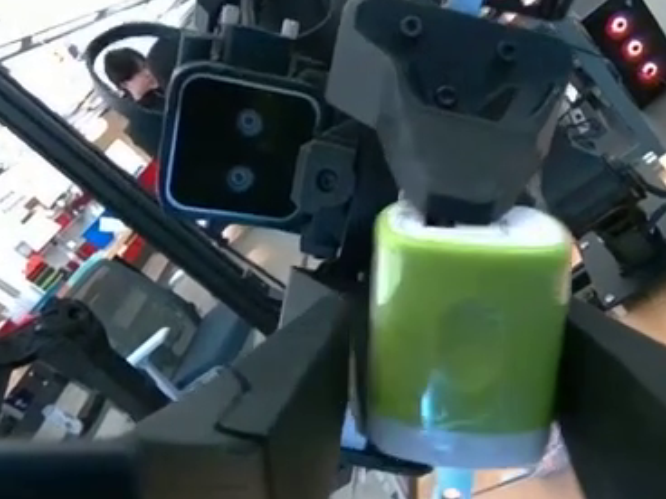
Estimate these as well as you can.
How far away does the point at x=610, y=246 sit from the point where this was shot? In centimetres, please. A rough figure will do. 60cm
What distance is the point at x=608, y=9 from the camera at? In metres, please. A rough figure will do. 2.18m
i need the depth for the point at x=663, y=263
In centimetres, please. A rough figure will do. 58cm
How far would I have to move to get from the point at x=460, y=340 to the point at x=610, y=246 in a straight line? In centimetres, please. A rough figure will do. 59cm
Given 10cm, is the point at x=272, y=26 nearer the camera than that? no
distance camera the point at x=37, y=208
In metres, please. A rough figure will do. 4.44m
